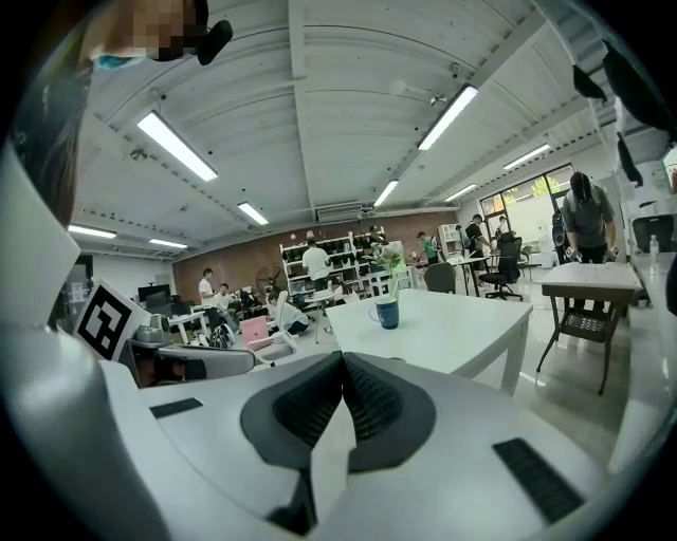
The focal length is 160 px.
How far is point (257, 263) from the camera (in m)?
5.117
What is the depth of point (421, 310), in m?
0.753
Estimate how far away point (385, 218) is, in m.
5.618
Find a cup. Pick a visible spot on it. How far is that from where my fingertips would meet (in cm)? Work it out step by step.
Where the fingertips would meet: at (330, 346), depth: about 10.7 cm
Cup: at (386, 306), depth: about 59.6 cm
Forward = object depth - fingertip depth = 59.6 - 10.7 = 48.9 cm
Right of the fingertips: about 18.5 cm
Down from the fingertips: about 8.4 cm
Distance = sqrt(forward^2 + right^2 + down^2) = sqrt(48.9^2 + 18.5^2 + 8.4^2) = 53.0 cm
